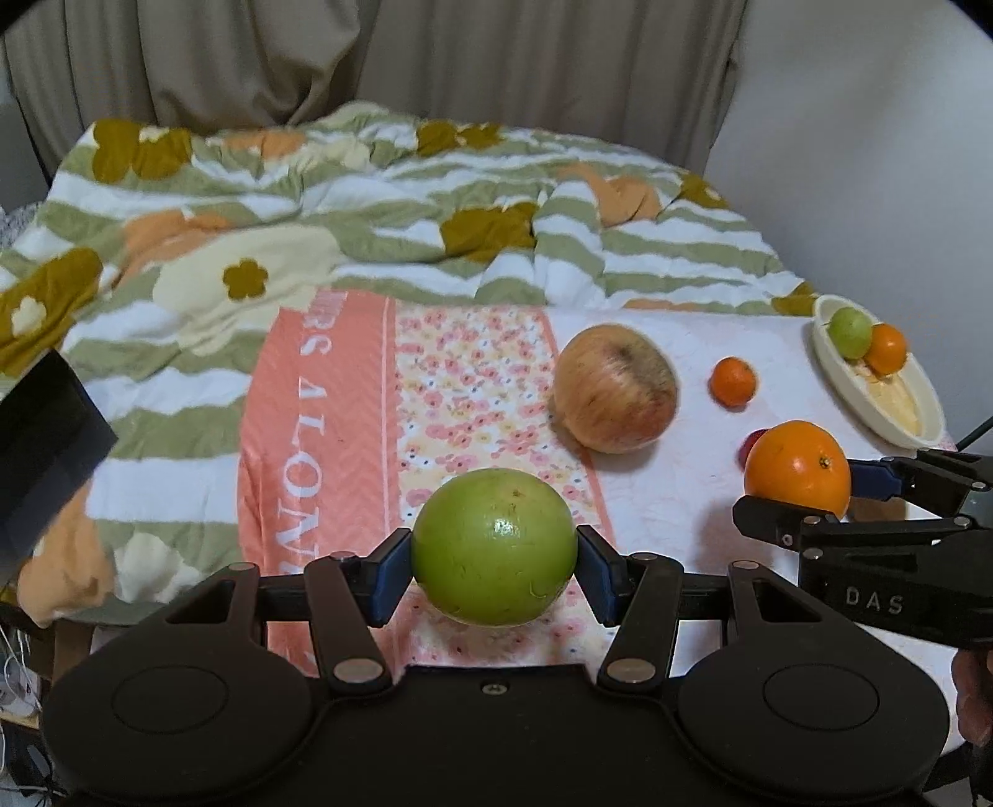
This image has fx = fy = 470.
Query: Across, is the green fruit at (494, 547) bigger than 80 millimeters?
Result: no
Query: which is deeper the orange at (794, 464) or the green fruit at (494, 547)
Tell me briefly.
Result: The farther one is the orange.
